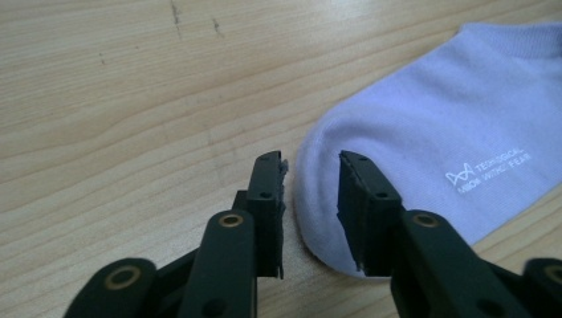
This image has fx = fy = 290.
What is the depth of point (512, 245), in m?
0.116
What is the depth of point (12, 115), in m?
0.137
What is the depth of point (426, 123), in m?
0.123
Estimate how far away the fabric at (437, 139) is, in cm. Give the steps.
Real size ≈ 8.4 cm
Endpoints: (396, 73), (494, 229)
Apparent size = √((494 − 396)² + (229 − 73)²) = 184 px
Depth = focal length × real size / apparent size = 290 × 8.4 / 184 = 13.2 cm
